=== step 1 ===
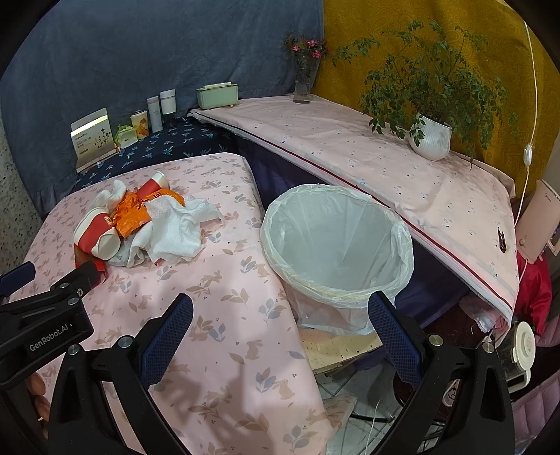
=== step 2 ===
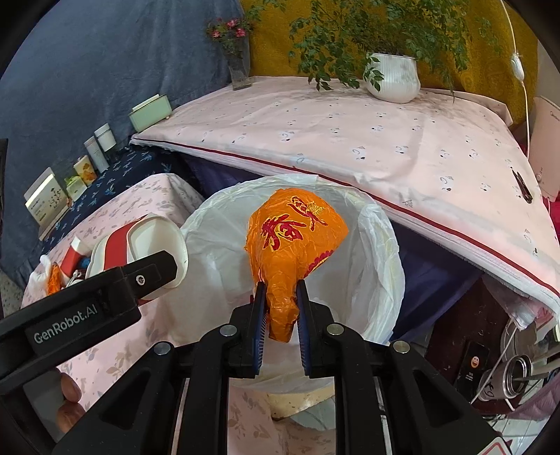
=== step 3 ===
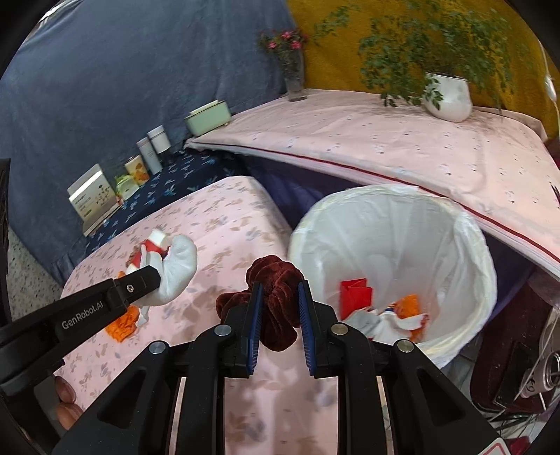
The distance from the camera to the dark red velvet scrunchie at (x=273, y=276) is 5 inches.
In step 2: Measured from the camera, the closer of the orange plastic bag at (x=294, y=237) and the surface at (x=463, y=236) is the orange plastic bag at (x=294, y=237).
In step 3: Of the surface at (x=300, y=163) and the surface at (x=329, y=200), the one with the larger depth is the surface at (x=300, y=163).
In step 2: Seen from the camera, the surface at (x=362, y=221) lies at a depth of 9 inches.
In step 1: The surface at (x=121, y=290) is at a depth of 10 inches.
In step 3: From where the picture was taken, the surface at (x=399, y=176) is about 11 inches away.
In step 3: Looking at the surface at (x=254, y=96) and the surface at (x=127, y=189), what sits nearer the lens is the surface at (x=127, y=189).
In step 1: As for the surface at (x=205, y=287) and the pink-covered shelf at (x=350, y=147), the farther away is the pink-covered shelf at (x=350, y=147).
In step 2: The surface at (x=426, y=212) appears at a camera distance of 7 inches.
